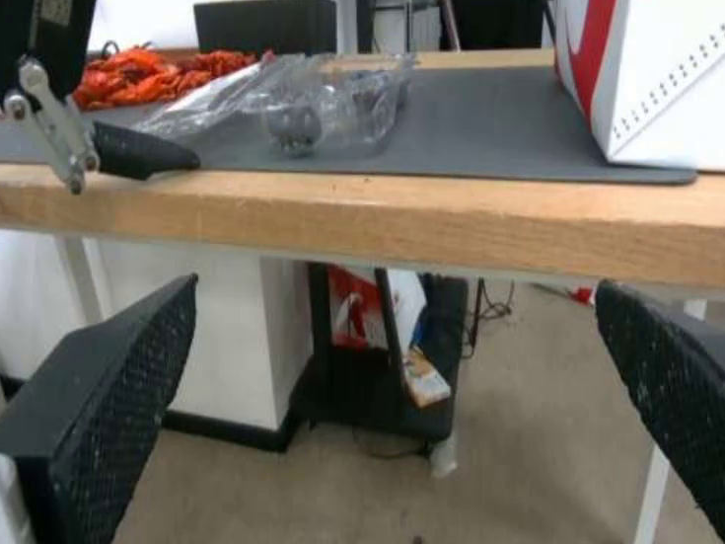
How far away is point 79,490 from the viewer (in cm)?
7.3

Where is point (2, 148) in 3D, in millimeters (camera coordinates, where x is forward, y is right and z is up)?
(366, -283, 73)

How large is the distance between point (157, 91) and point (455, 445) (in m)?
0.954

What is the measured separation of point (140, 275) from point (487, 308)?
115.8 cm

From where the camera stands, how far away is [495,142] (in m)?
0.299

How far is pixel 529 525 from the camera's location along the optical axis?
1.051 meters

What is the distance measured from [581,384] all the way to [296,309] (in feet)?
2.764

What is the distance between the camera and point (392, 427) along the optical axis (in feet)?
3.964

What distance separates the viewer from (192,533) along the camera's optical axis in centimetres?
109.3

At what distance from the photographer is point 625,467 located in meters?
1.162

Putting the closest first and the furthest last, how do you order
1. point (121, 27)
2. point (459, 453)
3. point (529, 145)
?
point (529, 145), point (121, 27), point (459, 453)

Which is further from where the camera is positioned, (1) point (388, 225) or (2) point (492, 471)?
(2) point (492, 471)

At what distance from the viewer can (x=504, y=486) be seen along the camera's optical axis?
1138 mm

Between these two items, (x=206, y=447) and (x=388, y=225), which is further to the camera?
(x=206, y=447)

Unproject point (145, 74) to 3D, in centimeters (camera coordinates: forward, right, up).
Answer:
(51.5, -23.8, 16.2)

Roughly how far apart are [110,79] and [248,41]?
1.143 ft

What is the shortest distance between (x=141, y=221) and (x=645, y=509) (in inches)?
37.79

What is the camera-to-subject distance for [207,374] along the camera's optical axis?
1.247 metres

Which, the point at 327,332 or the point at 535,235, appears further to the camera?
the point at 327,332

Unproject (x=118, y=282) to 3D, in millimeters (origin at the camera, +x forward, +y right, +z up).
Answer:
(1207, -625, -21)

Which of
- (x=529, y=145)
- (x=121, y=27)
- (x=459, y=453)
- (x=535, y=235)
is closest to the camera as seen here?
(x=535, y=235)

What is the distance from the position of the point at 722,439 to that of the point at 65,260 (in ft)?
4.177

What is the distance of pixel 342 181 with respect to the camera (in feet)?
0.848
